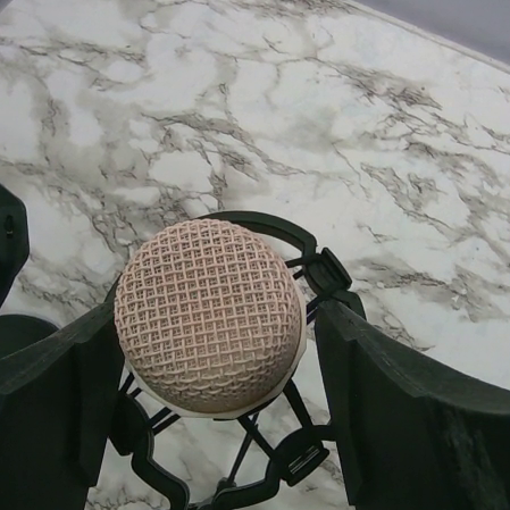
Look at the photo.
The distance between the lens and the microphone at (211, 314) is 11.3 cm.
The side-to-side move that centers the gripper on the microphone at (211, 314) is 0.1 cm to the left.
